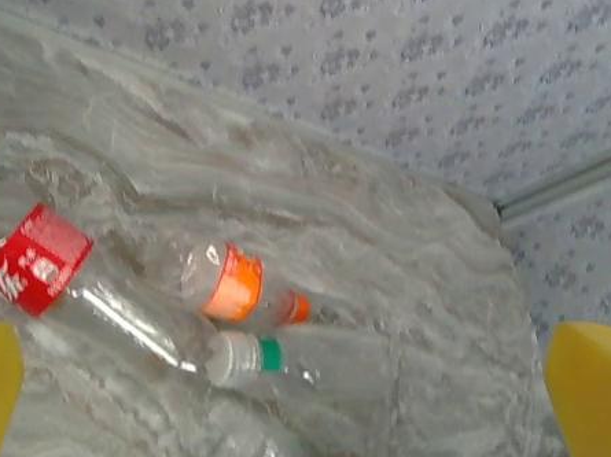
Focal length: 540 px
Q1. If each half of the frame held a separate inventory, which half's inventory, left or right, would be missing the red-label bottle at (36, 260)?
A1. right

Q2. From the camera's view, does the red-label bottle at (36, 260) add to the count of things on the gripper's right side?
A2. no

Q3. After mirroring the image left-to-right, which would appear higher, the orange-label bottle at (234, 284) or the green-cap bottle at (264, 353)?
A3. the orange-label bottle

